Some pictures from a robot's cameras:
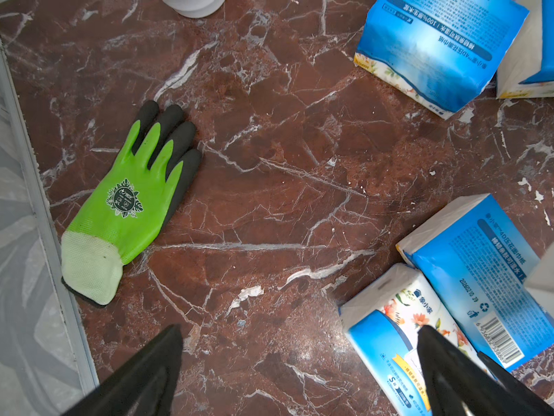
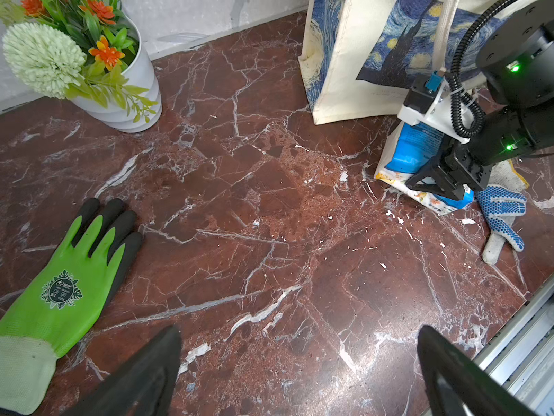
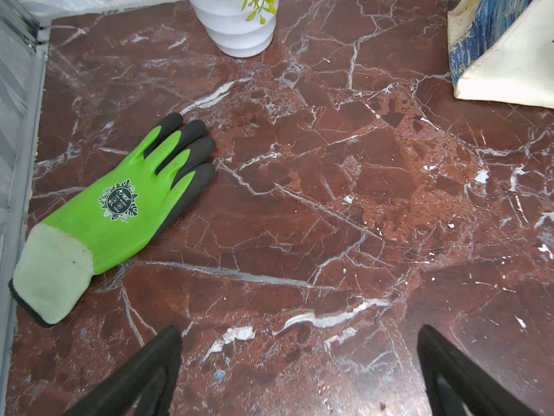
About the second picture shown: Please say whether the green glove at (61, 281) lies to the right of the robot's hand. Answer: No.
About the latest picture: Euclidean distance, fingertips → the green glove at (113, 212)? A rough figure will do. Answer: Around 26cm, I'd say.
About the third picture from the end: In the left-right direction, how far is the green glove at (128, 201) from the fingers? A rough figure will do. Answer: Just about 21cm left.
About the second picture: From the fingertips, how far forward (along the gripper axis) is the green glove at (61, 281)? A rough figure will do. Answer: The green glove at (61, 281): 17cm.
